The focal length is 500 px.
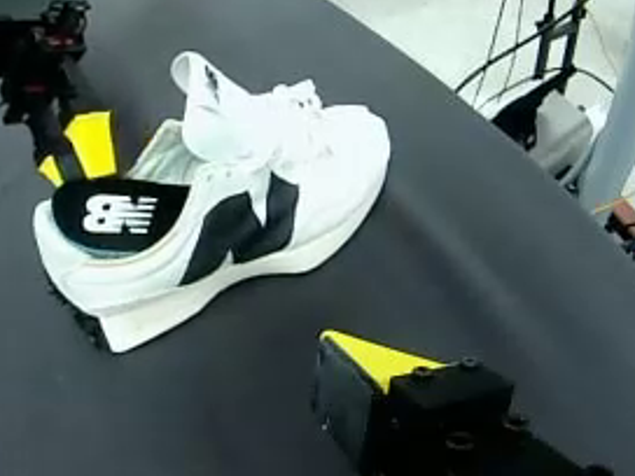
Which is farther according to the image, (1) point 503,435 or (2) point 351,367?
(2) point 351,367

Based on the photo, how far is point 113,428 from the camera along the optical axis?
0.30 m

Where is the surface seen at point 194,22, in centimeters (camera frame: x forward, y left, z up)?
(64.3, 16.5, 30.9)

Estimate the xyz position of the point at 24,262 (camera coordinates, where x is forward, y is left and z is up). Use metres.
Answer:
(0.391, 0.261, -0.030)

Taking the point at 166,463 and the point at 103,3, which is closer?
the point at 166,463

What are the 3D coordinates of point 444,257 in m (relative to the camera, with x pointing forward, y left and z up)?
(0.385, -0.102, -0.018)

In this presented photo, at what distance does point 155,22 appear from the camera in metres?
0.66

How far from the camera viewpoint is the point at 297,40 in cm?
58.7

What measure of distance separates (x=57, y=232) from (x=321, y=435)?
215mm

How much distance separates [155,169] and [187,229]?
61mm

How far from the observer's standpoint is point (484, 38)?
191.8cm

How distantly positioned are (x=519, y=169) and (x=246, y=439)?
1.066ft

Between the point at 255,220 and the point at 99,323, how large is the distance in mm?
133

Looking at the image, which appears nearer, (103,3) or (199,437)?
(199,437)

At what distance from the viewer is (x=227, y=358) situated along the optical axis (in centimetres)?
34.1

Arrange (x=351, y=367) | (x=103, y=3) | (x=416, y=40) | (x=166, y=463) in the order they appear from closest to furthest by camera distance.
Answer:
1. (x=351, y=367)
2. (x=166, y=463)
3. (x=103, y=3)
4. (x=416, y=40)

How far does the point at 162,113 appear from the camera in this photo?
1.687ft

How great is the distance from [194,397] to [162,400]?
2.3 cm

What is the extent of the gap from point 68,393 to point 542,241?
38.8cm

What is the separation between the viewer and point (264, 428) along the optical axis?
0.31m

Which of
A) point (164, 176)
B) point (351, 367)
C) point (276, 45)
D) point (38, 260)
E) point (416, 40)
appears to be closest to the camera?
point (351, 367)

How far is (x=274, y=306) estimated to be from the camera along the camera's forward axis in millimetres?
365

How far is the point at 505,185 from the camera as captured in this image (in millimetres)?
425
